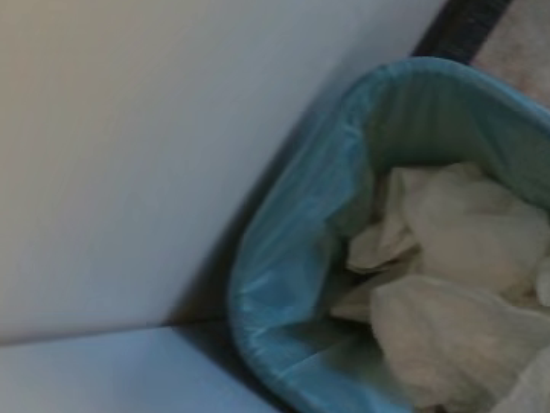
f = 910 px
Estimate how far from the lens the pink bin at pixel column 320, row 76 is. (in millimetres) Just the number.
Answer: Not in view
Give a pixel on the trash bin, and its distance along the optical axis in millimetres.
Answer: column 302, row 276, 806 millimetres
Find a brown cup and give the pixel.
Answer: No brown cup in view
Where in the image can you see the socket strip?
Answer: Socket strip not found
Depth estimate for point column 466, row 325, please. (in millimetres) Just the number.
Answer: 901
